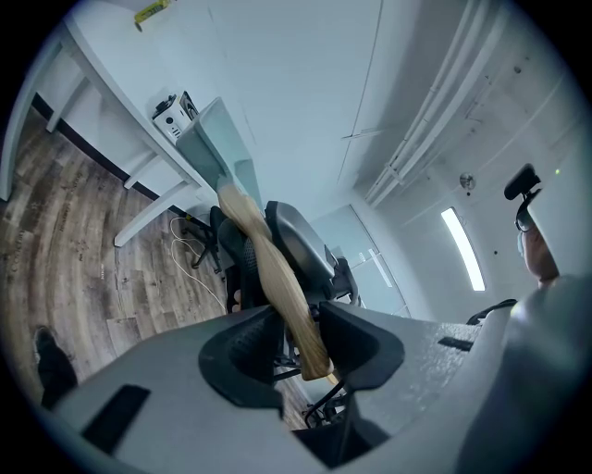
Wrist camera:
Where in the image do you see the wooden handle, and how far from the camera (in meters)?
(x=277, y=277), 0.08 m
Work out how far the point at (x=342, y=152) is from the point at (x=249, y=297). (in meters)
2.01 m
